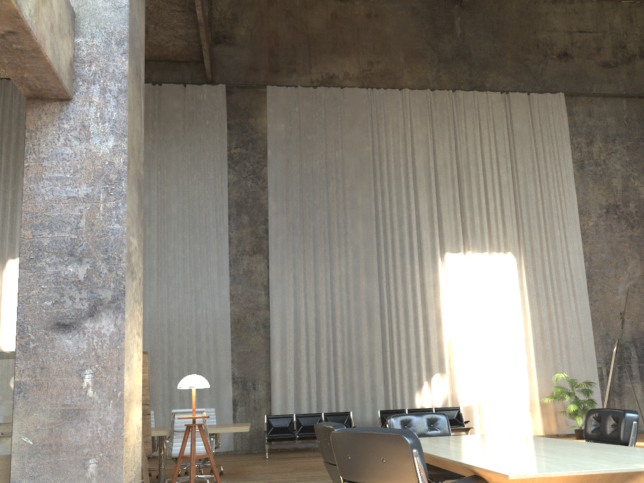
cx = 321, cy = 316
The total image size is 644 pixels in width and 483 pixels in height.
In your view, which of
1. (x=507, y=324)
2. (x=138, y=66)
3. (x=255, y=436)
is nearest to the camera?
(x=138, y=66)

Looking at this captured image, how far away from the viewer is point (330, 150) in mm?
13282

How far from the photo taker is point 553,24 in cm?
1481

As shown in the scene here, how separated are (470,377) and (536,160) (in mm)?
5795

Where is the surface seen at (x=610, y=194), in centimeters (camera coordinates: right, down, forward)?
(741, -313, 1417)

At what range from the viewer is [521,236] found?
44.2 ft

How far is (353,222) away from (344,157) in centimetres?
163

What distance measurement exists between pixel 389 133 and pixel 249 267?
4.80 metres

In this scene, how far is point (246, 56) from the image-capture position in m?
13.6

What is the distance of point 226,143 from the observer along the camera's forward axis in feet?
42.9

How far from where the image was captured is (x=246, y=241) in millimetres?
12887

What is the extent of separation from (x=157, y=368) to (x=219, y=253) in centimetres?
291

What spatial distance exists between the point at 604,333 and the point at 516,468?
41.6 ft

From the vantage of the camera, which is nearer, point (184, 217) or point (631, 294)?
point (184, 217)

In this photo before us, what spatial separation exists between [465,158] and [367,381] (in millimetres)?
6057

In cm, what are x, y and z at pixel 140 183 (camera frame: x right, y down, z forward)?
(-149, -109, 454)

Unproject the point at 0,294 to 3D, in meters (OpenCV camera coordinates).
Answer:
(-6.93, -0.48, 11.94)

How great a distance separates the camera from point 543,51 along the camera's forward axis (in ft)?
48.0

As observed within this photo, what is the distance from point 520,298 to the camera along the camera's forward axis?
43.6 feet

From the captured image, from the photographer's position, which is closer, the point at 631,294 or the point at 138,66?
the point at 138,66

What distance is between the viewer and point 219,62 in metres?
13.5

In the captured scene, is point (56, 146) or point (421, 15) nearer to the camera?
point (56, 146)

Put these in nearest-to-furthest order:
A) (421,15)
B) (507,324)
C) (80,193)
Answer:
1. (80,193)
2. (507,324)
3. (421,15)
